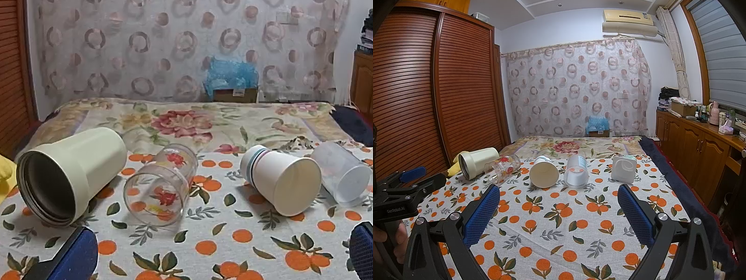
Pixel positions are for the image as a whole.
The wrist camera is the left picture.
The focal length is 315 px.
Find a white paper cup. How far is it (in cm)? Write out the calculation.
Pixel: (281, 179)
Edge pixels: (261, 194), (300, 157)
Size in pixels = sqrt((300 - 261)^2 + (194 - 157)^2) = 54 px
Real size ≈ 5.9 cm
Depth = focal length * real size / size in pixels = 315 * 5.9 / 54 = 34.4 cm
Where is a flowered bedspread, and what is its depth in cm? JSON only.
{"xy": [200, 119], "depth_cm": 139.4}
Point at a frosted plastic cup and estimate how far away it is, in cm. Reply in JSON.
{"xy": [342, 172], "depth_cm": 35.3}
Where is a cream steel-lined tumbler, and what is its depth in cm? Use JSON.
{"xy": [71, 172], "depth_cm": 28.4}
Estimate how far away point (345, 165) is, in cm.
35.6
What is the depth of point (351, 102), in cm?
240.1
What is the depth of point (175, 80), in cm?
221.1
